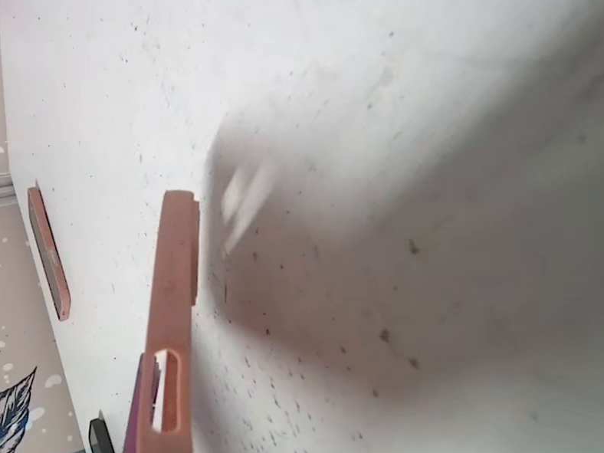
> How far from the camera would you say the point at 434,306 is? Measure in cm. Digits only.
12.8
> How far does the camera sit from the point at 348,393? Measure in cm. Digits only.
15.8
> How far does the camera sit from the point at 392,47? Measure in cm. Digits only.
12.4
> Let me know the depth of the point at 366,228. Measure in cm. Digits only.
14.0
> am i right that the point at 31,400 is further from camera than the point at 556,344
Yes
